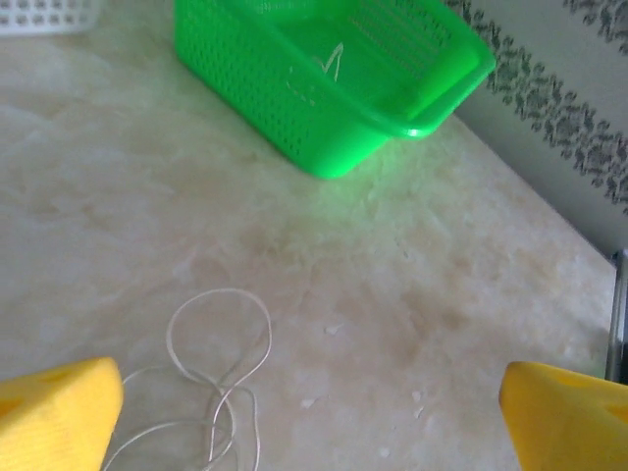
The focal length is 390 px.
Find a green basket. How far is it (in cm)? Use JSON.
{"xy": [271, 64], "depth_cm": 26.9}
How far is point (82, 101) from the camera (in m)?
0.27
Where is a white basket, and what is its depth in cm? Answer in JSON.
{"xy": [23, 17], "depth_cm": 25.8}
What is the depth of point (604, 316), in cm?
43.4
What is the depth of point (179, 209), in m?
0.26
